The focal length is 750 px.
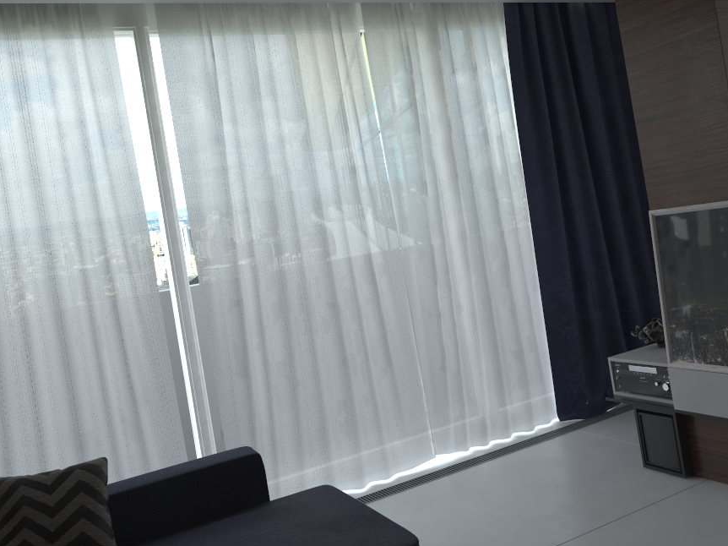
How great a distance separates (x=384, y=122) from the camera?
408 cm

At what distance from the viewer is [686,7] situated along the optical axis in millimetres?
2934

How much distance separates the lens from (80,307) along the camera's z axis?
3471mm

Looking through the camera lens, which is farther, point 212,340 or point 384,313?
point 384,313

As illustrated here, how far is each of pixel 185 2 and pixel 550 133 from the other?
7.42 ft

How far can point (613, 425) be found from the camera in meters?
4.28

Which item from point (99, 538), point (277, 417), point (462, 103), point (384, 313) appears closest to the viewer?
point (99, 538)

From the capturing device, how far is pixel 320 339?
12.9ft

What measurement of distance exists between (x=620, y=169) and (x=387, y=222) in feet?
5.79

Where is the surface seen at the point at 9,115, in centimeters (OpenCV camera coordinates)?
(-159, -71, 338)

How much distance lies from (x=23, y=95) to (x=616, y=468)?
10.6ft

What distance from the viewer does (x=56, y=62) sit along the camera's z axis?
3439mm

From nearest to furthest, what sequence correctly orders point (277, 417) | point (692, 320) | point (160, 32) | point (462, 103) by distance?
point (692, 320), point (160, 32), point (277, 417), point (462, 103)

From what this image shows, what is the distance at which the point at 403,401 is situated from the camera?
13.4ft

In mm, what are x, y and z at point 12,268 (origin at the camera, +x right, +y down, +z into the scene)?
(-1541, -23, 3331)

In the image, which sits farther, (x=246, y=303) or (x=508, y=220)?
(x=508, y=220)

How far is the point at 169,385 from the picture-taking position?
3.61 m

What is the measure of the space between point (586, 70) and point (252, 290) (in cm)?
258

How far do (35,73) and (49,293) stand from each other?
3.32 ft

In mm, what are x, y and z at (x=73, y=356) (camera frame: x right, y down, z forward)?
(-1300, 370, 3425)

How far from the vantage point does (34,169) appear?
10.9ft

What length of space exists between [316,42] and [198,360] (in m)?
1.76
